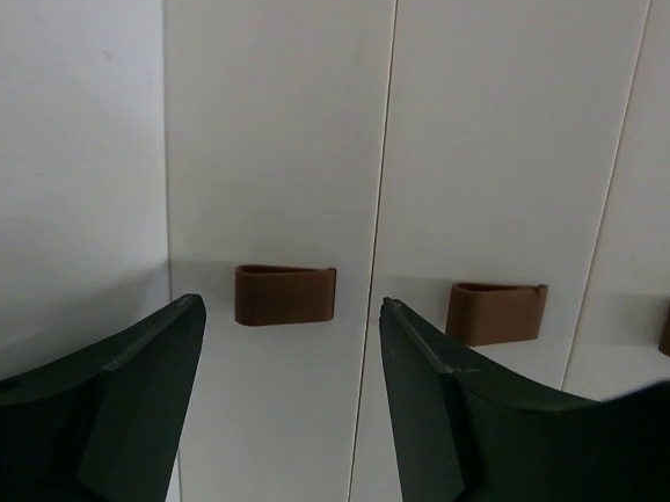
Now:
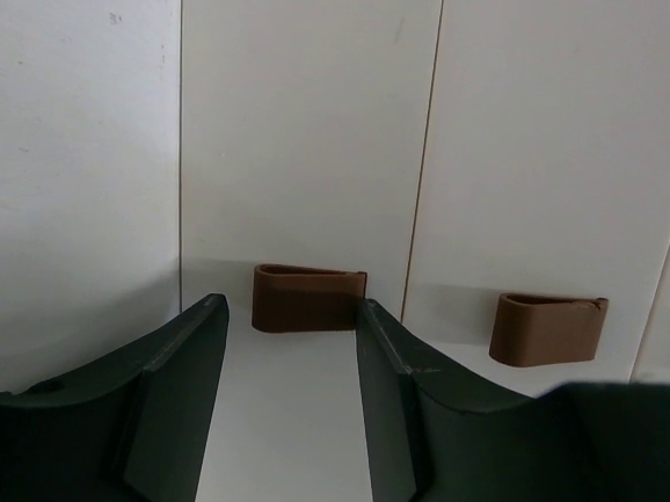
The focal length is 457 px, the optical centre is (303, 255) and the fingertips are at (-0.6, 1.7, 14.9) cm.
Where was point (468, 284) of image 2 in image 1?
[426, 275]
